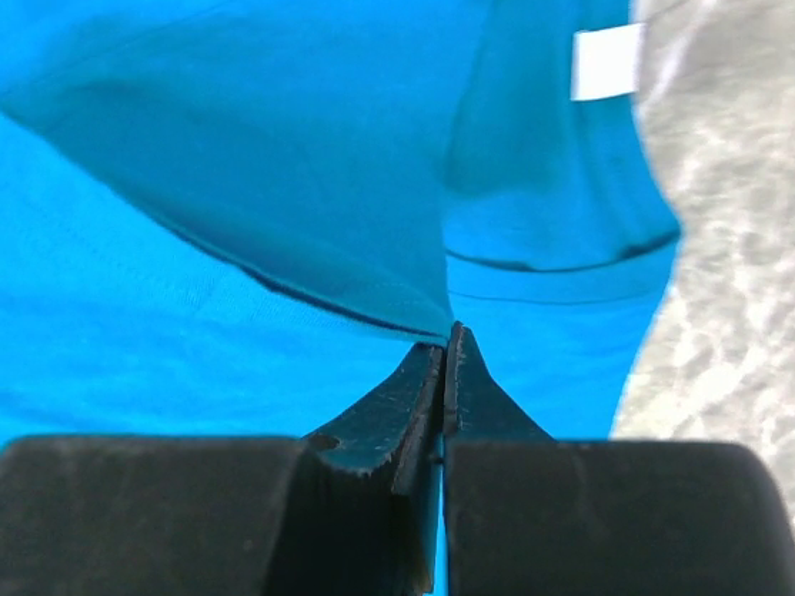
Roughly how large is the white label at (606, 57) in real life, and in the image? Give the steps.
True size ≈ 2.4 cm
Edges: (605, 97), (608, 29)
Size in the image = sqrt((608 - 605)^2 + (97 - 29)^2) = 68 px
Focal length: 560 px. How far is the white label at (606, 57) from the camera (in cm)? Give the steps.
Distance = focal length * true size / size in the image = 560 * 2.4 / 68 = 19.8 cm
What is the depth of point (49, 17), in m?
0.17
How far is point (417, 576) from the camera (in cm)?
7.2
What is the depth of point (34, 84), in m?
0.18
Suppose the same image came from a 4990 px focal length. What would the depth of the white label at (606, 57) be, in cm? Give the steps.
Distance = focal length * true size / size in the image = 4990 * 2.4 / 68 = 176.1 cm
